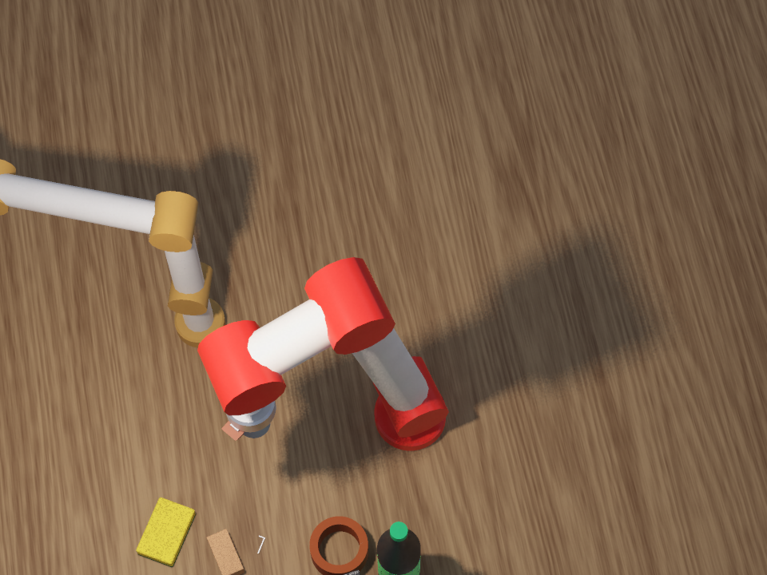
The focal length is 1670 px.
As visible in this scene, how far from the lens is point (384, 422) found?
3.141m

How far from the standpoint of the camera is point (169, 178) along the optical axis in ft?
11.132

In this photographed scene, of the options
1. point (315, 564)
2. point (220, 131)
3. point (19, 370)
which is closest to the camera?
point (315, 564)

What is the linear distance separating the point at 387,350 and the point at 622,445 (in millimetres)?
661

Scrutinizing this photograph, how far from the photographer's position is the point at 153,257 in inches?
130.79

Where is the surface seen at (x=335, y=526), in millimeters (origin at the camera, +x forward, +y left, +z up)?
(3061, 87, -439)

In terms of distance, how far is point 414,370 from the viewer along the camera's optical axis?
2.898 metres

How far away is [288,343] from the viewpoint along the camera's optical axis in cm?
255.3

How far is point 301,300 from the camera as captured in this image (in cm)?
328.1

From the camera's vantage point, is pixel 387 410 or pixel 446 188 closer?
pixel 387 410

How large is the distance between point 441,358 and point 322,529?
0.420 metres

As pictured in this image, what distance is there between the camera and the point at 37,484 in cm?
313.5

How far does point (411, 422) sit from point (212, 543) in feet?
1.408

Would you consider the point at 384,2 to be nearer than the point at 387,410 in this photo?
No

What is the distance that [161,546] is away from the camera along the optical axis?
3.057 metres

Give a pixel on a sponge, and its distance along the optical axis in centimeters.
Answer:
(165, 532), 306.8 centimeters

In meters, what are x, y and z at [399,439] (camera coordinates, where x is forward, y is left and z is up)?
(3.127, -0.031, -0.285)

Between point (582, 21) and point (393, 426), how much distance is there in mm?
999
